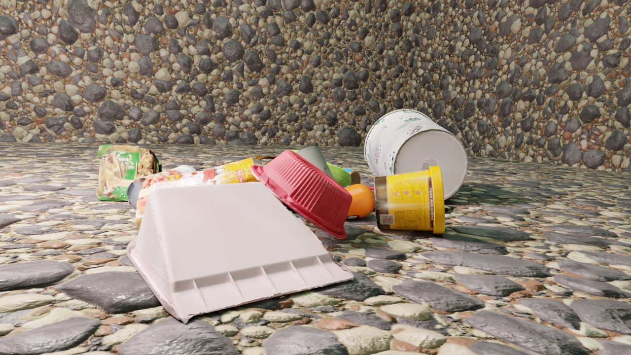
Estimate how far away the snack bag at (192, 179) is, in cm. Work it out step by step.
Opposite edges: (135, 207), (253, 161)
True size across the line of sight ≈ 22.1 cm
Size in pixels = √((253 - 135)² + (207 - 161)²) = 127 px
Focal length ≈ 450 px
Distance = focal length · true size / size in pixels = 450 · 22.1 / 127 = 78.3 cm
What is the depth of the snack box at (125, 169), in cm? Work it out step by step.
Opposite edges: (99, 171), (161, 171)
True size across the line of sight ≈ 13.8 cm
Size in pixels = 161 - 99 = 62 px
Distance = focal length · true size / size in pixels = 450 · 13.8 / 62 = 100.2 cm
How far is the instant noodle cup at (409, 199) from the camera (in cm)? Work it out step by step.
Opposite edges: (374, 199), (444, 200)
True size across the line of sight ≈ 12.3 cm
Size in pixels = √((444 - 374)² + (200 - 199)²) = 70 px
Distance = focal length · true size / size in pixels = 450 · 12.3 / 70 = 79.1 cm
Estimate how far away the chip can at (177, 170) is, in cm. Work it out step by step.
Opposite edges: (129, 203), (190, 166)
True size across the line of sight ≈ 14.9 cm
Size in pixels = √((190 - 129)² + (203 - 166)²) = 71 px
Distance = focal length · true size / size in pixels = 450 · 14.9 / 71 = 94.4 cm
